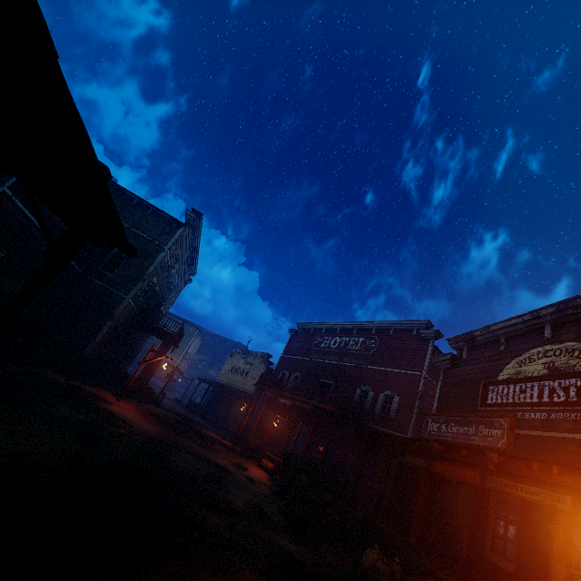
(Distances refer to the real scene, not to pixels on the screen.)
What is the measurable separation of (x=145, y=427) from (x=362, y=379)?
15.0 m

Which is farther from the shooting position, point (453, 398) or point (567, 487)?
point (453, 398)

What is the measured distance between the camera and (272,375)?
99.3 ft

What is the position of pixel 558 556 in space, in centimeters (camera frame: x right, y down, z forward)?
(452, 449, 490)

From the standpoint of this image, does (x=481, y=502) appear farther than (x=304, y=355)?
No

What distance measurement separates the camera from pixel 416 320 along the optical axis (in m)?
21.2

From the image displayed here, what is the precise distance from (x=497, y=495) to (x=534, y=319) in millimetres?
5552

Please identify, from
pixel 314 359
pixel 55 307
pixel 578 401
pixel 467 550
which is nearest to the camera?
pixel 578 401

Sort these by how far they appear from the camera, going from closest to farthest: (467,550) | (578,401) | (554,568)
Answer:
(554,568) < (578,401) < (467,550)

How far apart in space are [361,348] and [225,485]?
16.4 metres

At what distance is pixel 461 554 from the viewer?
835 cm

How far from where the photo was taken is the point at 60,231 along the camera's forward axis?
13.3m

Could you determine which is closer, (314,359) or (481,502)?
(481,502)

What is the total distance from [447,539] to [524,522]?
363 cm

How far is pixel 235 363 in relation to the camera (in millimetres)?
37344

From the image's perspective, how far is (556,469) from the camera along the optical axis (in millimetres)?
5258

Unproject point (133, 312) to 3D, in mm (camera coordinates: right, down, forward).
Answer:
(-10874, 1544, 20172)

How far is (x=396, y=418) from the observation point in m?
18.3

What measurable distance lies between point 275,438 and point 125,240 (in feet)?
78.7

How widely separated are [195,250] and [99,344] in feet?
38.7

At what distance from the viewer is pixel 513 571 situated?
703cm

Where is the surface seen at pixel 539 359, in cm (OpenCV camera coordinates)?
(777, 217, 906)

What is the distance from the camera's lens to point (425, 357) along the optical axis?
19344 millimetres
